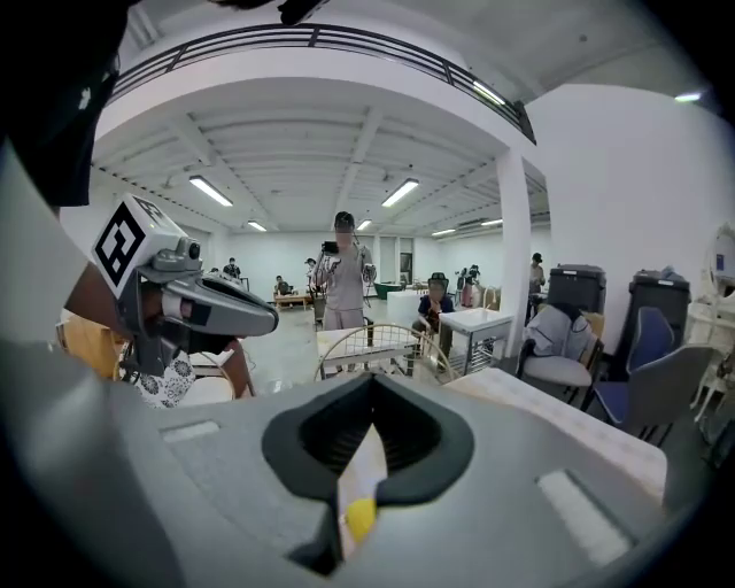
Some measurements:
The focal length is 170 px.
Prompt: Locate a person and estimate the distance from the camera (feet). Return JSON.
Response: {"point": [342, 281], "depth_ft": 5.0}

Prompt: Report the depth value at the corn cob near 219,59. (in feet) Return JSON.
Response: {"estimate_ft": null}

